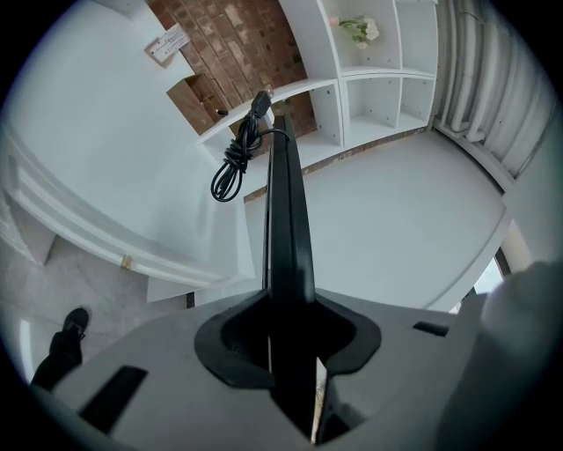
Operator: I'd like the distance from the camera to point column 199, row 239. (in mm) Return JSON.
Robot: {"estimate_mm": 267}
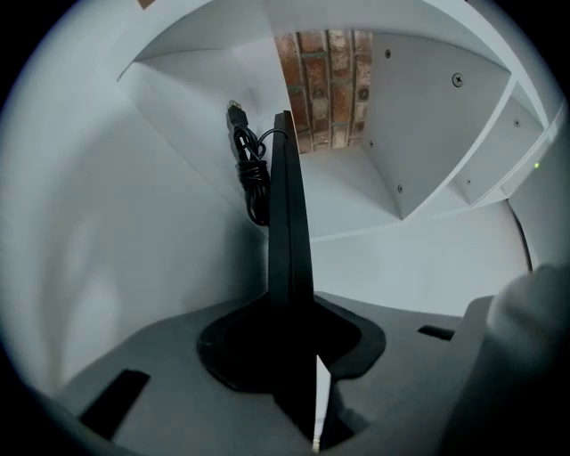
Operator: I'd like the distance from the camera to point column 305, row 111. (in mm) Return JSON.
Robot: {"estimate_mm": 287}
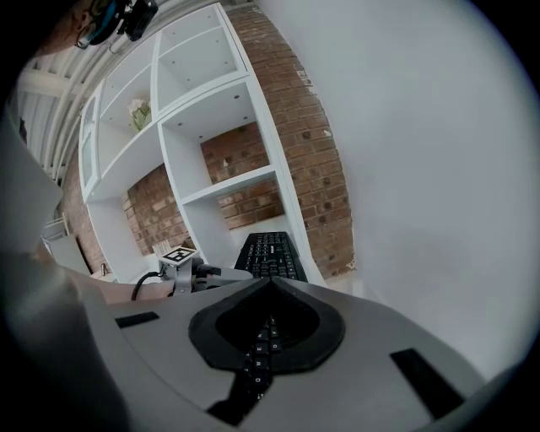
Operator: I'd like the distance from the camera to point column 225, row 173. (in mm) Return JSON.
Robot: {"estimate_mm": 581}
